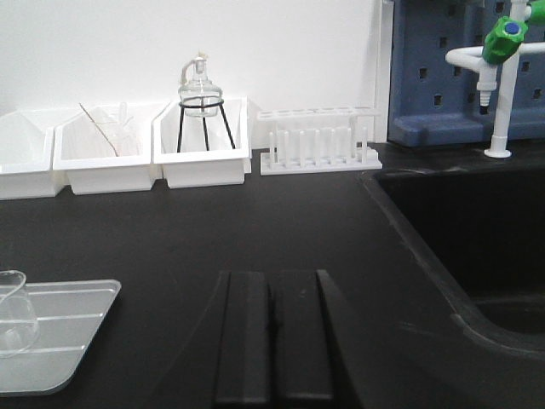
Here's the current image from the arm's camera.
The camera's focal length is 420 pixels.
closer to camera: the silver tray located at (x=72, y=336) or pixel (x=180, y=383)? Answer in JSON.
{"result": "pixel (x=180, y=383)"}

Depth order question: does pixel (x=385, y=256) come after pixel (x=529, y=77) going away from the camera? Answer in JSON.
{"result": false}

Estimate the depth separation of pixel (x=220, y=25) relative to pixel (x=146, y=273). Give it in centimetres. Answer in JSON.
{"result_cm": 35.0}

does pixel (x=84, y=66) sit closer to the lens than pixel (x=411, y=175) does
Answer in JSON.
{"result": false}

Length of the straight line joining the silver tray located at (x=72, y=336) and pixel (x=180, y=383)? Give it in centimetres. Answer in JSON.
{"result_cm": 35.9}

